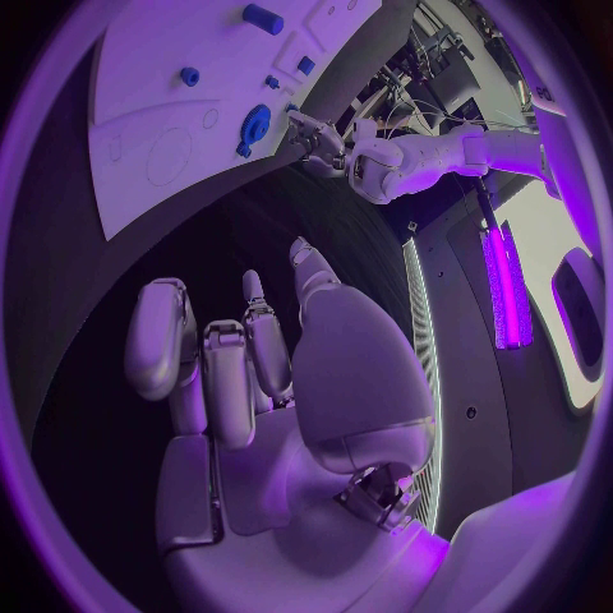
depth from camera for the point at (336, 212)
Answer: 1.436 m
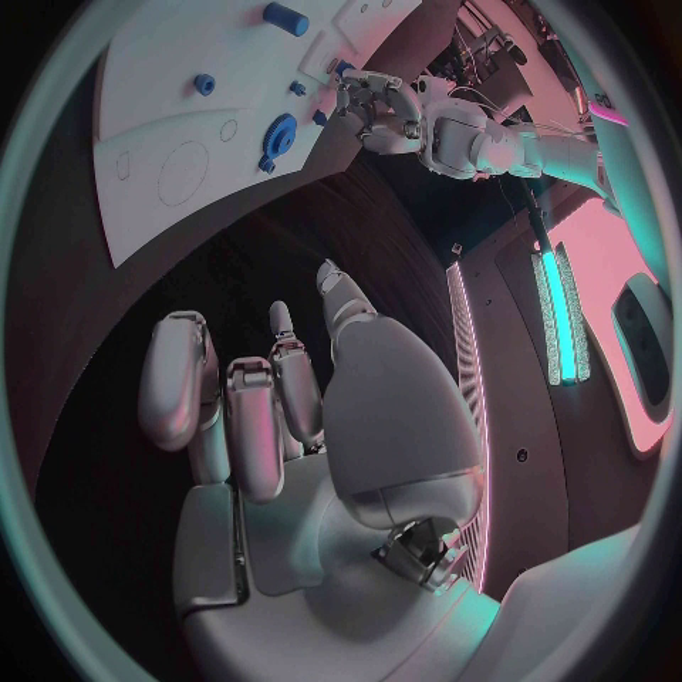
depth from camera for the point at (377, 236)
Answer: 1.459 m
